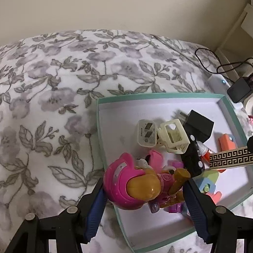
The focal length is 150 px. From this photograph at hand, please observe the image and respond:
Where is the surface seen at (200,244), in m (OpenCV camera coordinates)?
(0.115, 0.191, 0.163)

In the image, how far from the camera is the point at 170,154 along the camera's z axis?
0.765ft

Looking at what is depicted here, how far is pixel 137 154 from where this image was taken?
0.695 feet

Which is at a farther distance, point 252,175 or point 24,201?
point 252,175

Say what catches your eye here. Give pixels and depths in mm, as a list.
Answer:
- floral bed (23,121): 228 mm
- teal-rimmed tray (145,229): 173 mm

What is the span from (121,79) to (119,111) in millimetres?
82

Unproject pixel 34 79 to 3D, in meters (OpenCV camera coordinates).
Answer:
(-0.203, -0.107, 0.273)

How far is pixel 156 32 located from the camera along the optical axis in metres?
0.452

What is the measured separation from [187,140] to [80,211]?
0.180 meters

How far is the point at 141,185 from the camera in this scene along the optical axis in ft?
0.282

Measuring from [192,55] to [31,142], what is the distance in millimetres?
490

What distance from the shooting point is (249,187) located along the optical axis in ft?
0.728

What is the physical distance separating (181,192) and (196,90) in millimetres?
287

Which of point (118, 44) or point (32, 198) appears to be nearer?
point (32, 198)

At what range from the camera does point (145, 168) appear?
0.102m

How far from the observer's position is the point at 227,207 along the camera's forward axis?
0.190 meters

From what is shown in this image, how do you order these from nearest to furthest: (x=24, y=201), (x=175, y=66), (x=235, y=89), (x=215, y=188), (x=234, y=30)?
1. (x=24, y=201)
2. (x=215, y=188)
3. (x=235, y=89)
4. (x=175, y=66)
5. (x=234, y=30)

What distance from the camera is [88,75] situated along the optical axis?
0.292 metres
